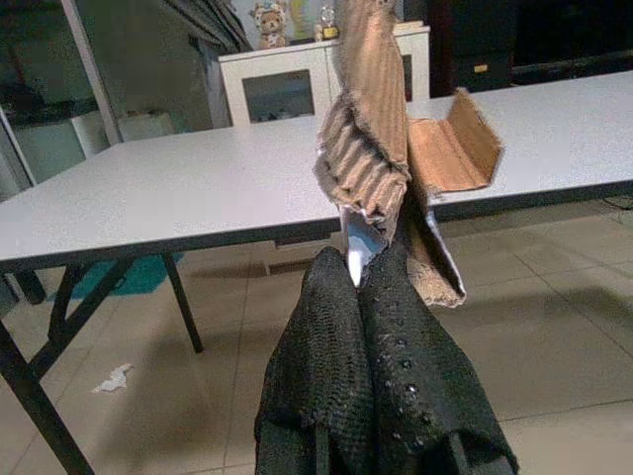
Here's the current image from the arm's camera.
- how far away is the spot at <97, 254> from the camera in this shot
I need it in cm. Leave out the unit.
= 46.6
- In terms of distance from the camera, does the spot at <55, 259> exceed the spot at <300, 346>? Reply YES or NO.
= YES
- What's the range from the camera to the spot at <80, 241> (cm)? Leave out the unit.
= 48.0
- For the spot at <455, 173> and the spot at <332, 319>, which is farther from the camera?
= spot at <455, 173>
